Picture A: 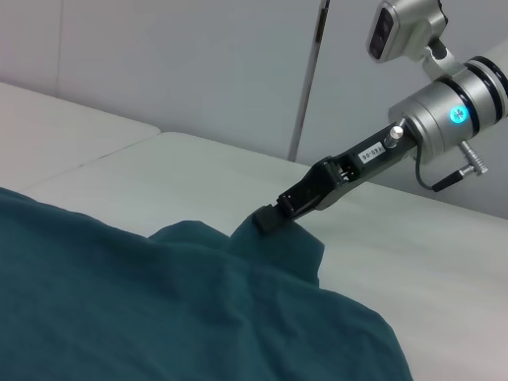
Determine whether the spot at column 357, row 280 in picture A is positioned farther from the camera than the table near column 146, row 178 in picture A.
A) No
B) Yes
A
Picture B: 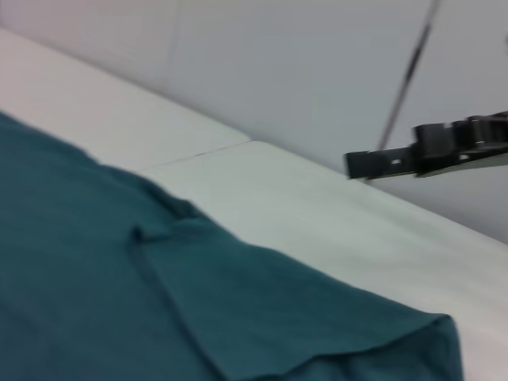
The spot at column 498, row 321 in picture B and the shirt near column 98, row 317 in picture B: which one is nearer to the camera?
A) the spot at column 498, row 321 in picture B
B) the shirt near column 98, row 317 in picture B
B
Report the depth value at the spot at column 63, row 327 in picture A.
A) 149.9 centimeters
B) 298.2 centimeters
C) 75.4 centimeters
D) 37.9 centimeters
D
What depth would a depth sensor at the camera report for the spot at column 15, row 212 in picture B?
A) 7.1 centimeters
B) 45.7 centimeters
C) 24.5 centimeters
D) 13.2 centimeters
B
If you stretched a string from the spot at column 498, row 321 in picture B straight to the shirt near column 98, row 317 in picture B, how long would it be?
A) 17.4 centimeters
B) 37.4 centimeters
B
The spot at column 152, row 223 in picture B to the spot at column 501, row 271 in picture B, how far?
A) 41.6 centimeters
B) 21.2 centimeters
A
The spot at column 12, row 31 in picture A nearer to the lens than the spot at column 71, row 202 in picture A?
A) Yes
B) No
B
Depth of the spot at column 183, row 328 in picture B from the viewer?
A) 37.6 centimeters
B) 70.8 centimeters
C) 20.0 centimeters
A
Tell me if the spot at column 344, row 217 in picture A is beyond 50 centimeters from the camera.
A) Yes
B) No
A
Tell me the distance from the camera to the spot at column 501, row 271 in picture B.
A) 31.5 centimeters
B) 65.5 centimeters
B
